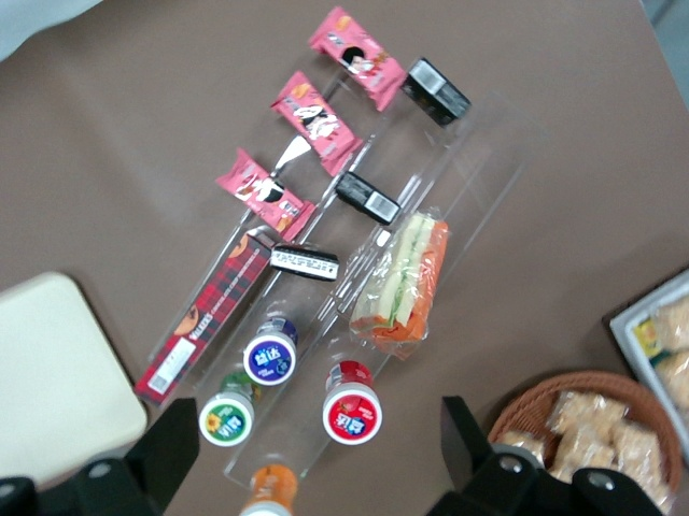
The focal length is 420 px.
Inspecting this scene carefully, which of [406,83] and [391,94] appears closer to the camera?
[406,83]

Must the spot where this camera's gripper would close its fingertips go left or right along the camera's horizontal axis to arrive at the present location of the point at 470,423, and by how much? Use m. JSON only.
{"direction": "right", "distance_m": 0.044}

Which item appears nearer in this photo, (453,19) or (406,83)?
(406,83)

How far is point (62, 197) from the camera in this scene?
569 millimetres

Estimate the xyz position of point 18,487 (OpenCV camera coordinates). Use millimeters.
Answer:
(-73, 50, 91)

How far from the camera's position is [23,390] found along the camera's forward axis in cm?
59.2

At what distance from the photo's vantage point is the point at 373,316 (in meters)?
0.352

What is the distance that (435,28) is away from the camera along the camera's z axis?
1.865 feet

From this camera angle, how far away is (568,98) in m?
0.587

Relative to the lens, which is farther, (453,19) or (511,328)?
(511,328)

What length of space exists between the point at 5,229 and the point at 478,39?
70.7 cm

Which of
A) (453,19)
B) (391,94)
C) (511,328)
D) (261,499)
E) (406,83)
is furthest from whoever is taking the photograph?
(511,328)

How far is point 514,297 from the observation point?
617 mm

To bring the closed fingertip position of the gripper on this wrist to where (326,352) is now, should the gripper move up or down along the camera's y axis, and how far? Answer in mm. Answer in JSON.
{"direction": "down", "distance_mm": 83}

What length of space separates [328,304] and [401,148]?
0.798ft

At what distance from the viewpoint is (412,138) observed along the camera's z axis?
0.582 meters

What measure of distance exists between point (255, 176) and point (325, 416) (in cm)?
29.5

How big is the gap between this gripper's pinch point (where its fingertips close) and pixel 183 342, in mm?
382

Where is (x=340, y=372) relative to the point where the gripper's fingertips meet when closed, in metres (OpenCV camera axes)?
(0.001, 0.064, 0.274)

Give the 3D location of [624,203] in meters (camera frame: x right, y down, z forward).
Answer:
(0.408, -0.082, 0.609)

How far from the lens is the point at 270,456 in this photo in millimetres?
495

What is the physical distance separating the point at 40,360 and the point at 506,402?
691 millimetres

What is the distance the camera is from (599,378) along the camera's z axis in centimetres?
57.8

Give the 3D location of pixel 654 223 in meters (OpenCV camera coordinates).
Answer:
(0.455, -0.054, 0.614)

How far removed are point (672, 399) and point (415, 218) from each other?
1.595 ft

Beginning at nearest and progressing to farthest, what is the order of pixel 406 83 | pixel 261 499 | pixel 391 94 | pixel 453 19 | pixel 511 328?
pixel 261 499
pixel 406 83
pixel 391 94
pixel 453 19
pixel 511 328

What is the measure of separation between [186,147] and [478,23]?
0.440m
